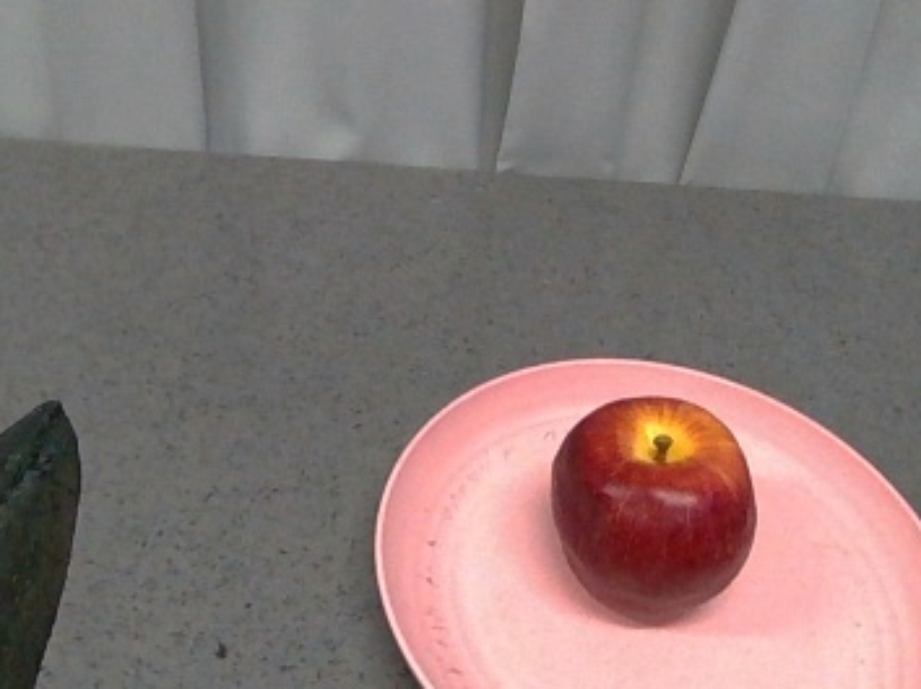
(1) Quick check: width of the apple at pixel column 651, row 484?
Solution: Edge to edge, the apple at pixel column 651, row 484 spans 7.3 cm.
